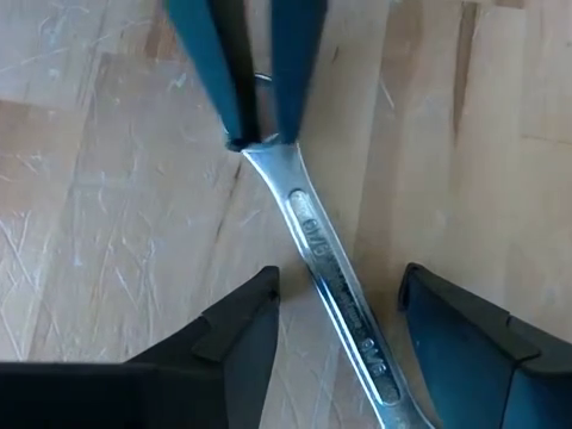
Estimate how far from the lens the spot at pixel 56,336 is. Give it in cm. Format: JSON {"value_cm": 11.1}
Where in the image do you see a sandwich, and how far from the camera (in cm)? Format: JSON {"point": null, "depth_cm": null}
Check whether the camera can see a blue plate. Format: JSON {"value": false}
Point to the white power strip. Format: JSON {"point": null}
At what distance from the camera does the silver wrench seen at 328,268 appear, in cm? Format: JSON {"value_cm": 10.6}
